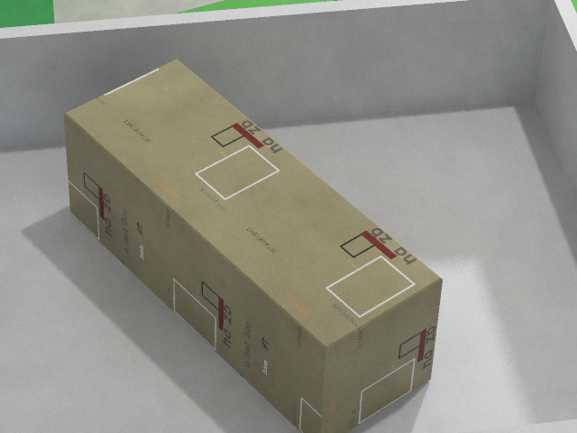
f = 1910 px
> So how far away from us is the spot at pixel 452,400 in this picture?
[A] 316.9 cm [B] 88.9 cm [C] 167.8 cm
B
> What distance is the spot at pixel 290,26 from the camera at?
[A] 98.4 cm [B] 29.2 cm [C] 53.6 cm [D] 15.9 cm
A
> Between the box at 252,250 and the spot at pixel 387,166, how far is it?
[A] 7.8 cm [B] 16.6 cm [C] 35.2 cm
B
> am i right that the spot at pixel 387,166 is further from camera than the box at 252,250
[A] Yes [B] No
A
